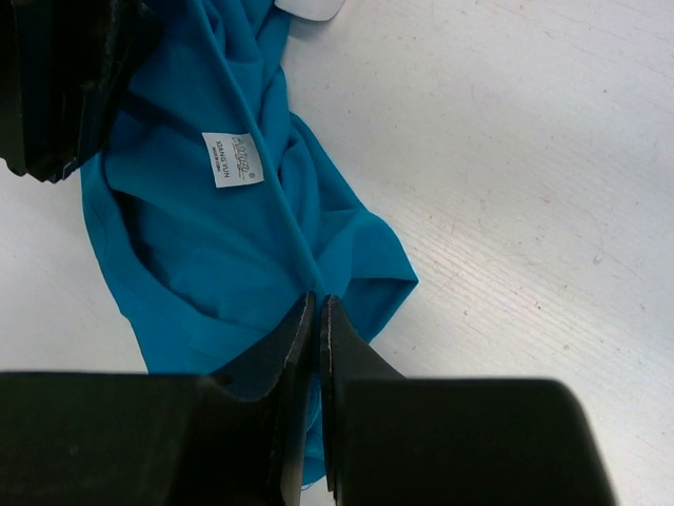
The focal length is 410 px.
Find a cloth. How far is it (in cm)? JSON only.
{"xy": [206, 264], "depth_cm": 18.4}
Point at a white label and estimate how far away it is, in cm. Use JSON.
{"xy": [235, 158], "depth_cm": 18.4}
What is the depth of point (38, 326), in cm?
27.1
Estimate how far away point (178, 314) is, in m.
0.19
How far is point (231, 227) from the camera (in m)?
0.18
